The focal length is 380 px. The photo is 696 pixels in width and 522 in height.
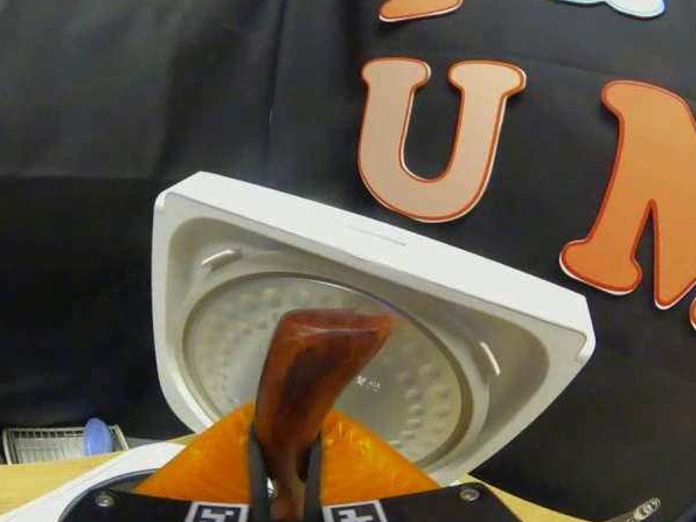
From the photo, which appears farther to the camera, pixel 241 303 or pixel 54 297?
pixel 54 297

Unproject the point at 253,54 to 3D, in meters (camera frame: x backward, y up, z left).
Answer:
(-0.726, 0.547, 0.200)

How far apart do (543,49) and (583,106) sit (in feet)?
0.368

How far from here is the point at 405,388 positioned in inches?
6.91

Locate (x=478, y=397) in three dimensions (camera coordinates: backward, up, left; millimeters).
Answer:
(-161, -74, -65)

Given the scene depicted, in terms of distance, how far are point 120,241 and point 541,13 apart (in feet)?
3.045

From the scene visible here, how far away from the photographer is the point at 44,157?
48.3 centimetres

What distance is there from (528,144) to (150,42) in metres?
0.703

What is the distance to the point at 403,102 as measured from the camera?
22.21 inches

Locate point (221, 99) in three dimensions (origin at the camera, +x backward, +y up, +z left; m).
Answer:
(-0.709, 0.400, 0.266)

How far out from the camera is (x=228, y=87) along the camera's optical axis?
0.709 metres

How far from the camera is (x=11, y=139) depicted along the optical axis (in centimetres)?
42.2

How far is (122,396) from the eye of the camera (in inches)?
33.86

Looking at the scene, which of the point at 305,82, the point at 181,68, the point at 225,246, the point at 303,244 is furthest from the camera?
the point at 305,82

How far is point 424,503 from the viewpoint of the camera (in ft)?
0.229

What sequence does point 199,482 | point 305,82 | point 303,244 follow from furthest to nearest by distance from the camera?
point 305,82, point 303,244, point 199,482

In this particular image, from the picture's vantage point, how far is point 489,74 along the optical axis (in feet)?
1.490

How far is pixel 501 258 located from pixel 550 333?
376 millimetres

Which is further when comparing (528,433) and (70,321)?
(70,321)

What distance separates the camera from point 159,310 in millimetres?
187

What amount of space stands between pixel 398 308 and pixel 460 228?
1.316 feet

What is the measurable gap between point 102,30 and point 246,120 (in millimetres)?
412

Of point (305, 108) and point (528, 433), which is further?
point (305, 108)
